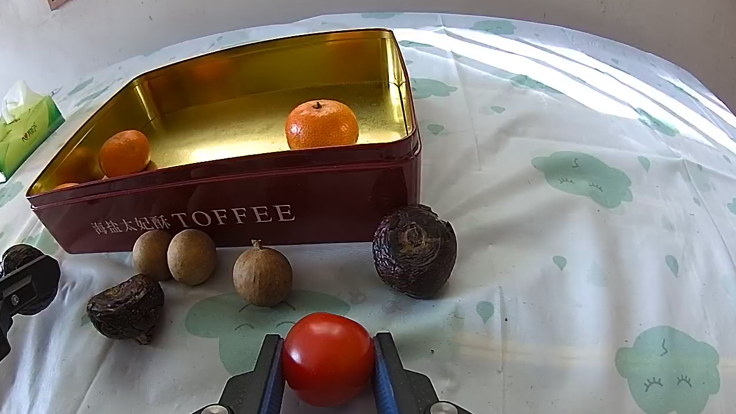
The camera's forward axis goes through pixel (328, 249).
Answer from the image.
**Can you work out the 3D position of the mandarin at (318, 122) relative to the camera? Please use x right, y down, z forward and give the numbers in inches.**
[-0.2, -2.8, 7.3]

